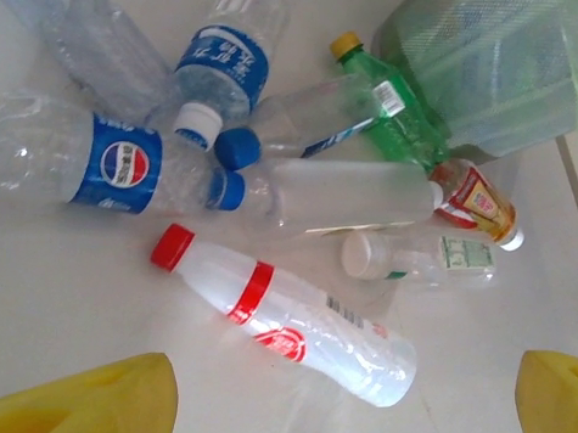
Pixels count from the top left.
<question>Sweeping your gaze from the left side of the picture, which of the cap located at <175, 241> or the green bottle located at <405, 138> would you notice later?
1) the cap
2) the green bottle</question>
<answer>2) the green bottle</answer>
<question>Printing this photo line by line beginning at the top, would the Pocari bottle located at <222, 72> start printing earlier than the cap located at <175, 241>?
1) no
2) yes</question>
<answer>2) yes</answer>
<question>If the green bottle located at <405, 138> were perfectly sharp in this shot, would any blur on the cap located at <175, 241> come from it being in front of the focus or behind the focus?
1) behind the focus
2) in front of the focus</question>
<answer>2) in front of the focus</answer>
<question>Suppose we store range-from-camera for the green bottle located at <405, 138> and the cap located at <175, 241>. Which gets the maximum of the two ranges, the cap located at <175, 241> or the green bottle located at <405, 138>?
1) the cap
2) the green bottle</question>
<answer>2) the green bottle</answer>
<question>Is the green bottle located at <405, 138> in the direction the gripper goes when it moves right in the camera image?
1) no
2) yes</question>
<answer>2) yes</answer>
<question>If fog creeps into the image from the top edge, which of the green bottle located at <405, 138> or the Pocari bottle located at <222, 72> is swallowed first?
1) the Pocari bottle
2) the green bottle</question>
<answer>1) the Pocari bottle</answer>
